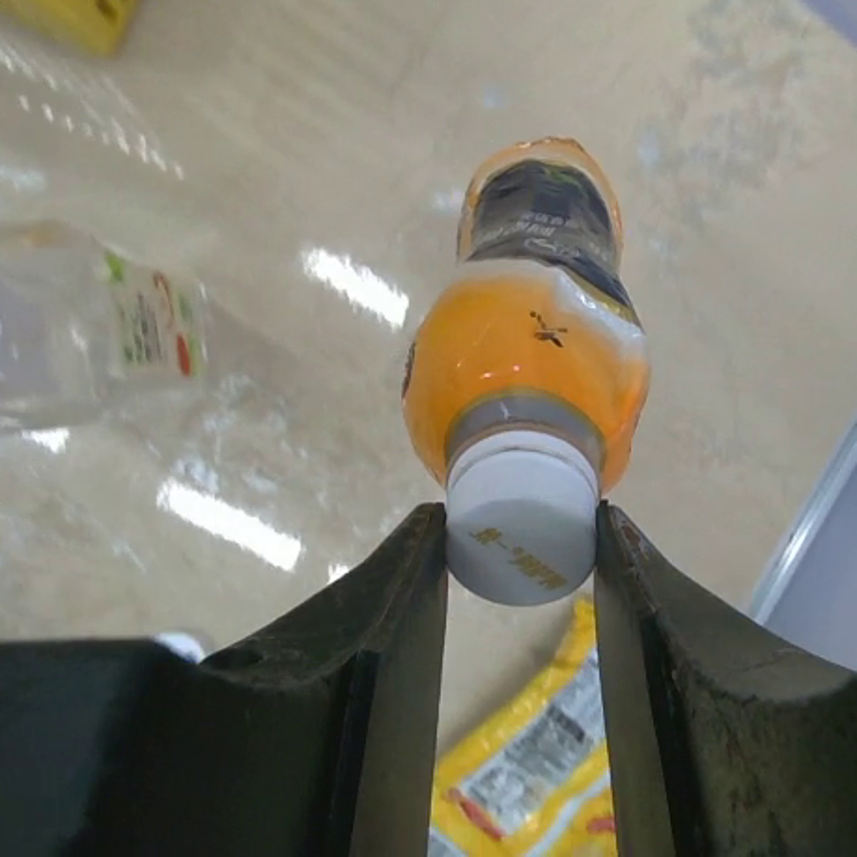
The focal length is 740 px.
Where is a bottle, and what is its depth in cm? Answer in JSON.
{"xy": [527, 370], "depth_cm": 14.8}
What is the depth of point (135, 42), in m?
0.422
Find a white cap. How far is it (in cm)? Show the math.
Pixel: (523, 491)
Edges: (522, 432), (522, 604)
Size in pixels = 604 − 432 = 172 px
True size ≈ 3.3 cm
Distance from the camera = focal length × true size / size in pixels = 740 × 3.3 / 172 = 14.2 cm
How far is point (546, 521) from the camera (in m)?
0.135
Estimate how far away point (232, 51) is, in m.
0.434
